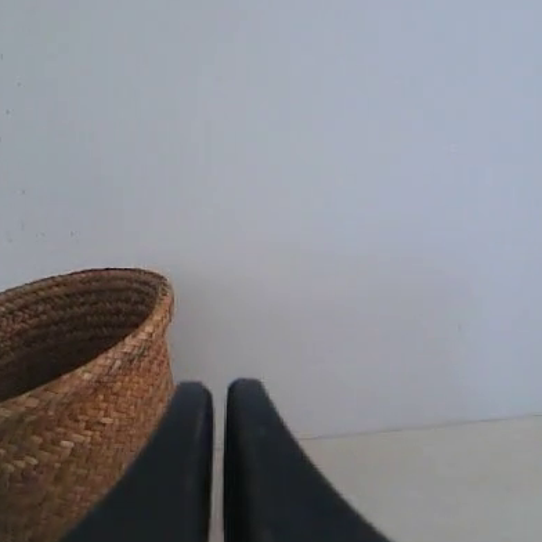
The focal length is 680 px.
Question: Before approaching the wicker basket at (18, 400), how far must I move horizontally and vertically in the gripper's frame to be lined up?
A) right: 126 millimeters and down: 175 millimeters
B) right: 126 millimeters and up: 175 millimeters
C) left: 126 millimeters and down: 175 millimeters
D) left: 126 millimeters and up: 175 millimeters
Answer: C

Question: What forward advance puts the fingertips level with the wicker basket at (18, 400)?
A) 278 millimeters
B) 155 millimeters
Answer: A

